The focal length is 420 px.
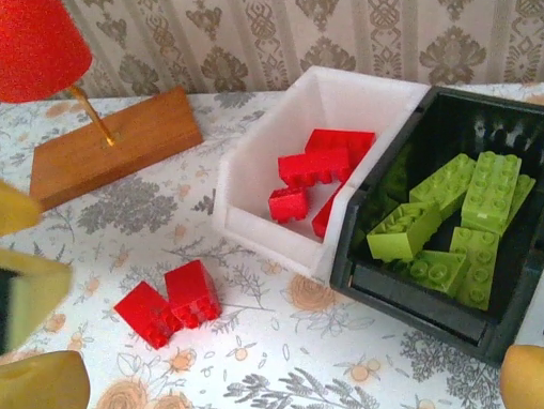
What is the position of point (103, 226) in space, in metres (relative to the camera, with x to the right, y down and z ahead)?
(-0.181, 0.024, 0.453)

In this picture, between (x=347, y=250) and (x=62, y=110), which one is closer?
(x=347, y=250)

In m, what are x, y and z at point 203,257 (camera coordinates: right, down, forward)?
(-0.063, 0.049, 0.387)

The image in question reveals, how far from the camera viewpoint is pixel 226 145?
0.491 m

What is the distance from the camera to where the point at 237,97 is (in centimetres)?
55.2

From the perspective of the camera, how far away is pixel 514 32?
41.2 cm

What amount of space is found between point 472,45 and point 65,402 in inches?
18.92

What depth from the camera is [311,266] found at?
30.7 centimetres

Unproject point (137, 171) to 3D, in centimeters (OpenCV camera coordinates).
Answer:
(-15.9, -3.8, 50.1)

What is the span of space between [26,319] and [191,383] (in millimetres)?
165

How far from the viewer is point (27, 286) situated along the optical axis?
17.0 centimetres

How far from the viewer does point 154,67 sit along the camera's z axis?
1.944ft

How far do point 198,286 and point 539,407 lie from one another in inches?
10.80

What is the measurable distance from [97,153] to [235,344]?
0.317 metres

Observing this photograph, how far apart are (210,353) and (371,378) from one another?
0.124m

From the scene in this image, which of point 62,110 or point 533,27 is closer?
point 533,27

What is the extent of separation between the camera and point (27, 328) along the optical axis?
17.7 centimetres

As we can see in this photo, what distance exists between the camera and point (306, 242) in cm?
31.2

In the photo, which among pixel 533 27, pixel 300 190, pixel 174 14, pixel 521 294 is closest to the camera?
pixel 521 294

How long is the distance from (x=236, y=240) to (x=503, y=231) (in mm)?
208

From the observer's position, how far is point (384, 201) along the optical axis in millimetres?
307

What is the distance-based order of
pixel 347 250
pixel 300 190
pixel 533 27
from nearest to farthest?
pixel 347 250 < pixel 300 190 < pixel 533 27

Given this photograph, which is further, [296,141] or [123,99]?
[123,99]
